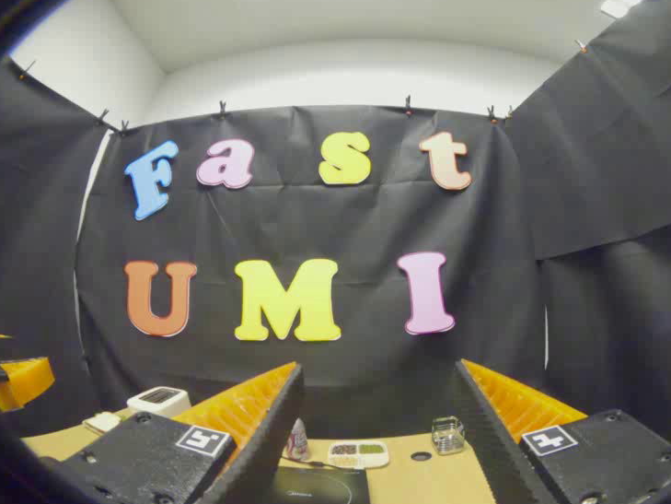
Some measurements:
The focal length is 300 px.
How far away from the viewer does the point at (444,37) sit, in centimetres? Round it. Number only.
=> 190
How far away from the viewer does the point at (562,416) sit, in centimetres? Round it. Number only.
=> 7
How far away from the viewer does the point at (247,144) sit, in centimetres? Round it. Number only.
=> 113
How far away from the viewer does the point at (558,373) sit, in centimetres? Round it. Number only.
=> 70
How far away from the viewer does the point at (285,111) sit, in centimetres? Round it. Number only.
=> 119
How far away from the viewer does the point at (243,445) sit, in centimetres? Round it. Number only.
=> 8
